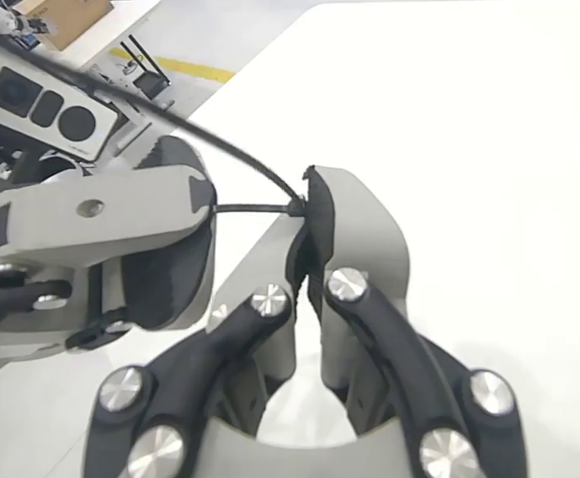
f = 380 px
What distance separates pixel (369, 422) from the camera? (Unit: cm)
Looks like 8.7 centimetres.
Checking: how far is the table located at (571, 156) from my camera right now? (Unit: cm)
It's about 26.2 centimetres away.
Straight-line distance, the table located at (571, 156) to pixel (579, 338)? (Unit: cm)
Just about 14.2 centimetres.
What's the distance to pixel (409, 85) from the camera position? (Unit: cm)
It's 40.0 centimetres away.
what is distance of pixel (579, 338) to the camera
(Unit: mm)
211 millimetres, roughly.
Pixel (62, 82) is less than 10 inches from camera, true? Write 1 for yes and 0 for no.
1
